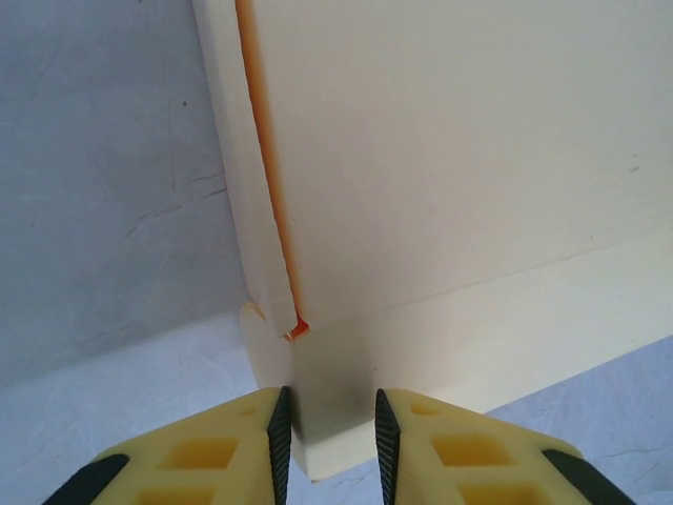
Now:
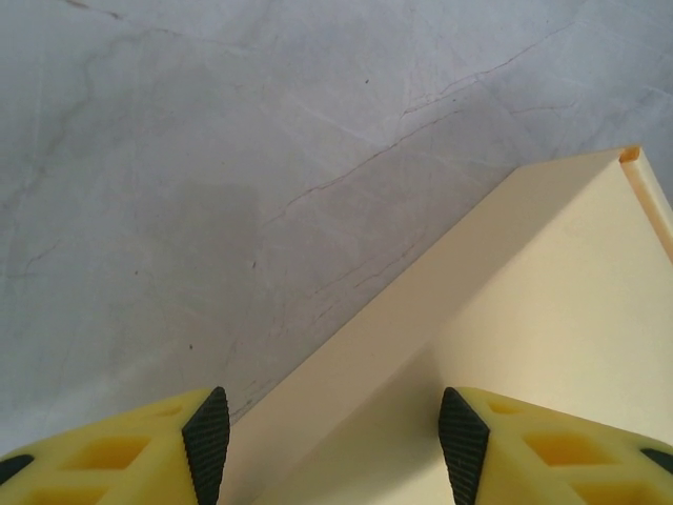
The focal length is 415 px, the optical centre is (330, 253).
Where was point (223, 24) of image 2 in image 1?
out of view
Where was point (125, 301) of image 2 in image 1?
[123, 29]
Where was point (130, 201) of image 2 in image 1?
out of view
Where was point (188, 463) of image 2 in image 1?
on the gripper
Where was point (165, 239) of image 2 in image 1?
out of view
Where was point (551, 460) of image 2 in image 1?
on the gripper
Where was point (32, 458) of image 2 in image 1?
on the gripper
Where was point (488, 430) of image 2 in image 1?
on the gripper
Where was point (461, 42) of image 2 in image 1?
out of view
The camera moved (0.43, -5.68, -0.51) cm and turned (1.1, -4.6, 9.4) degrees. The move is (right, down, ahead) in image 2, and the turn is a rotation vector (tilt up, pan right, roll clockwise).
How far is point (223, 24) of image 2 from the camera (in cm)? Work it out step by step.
Same point in image 1: out of view, so can't triangulate
Depth: about 11.0 cm
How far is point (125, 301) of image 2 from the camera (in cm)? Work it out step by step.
Same point in image 1: (123, 29)
Lens distortion: small
With the camera's turn undone = (123, 29) rotated by (-1.1, 4.6, -9.4) degrees = (134, 80)
Parallax in y = 80 - 301 = -221 px
Pixels from centre = 80 - 253 = -173 px
Depth = (focal length * move down - pixels from centre * move ahead) / parallax = (415 * (-5.68) - (-173) * (-0.51)) / (-221) = (-2357.2 - 88.23) / (-221) = -2445.43 / (-221) = 11.1 cm
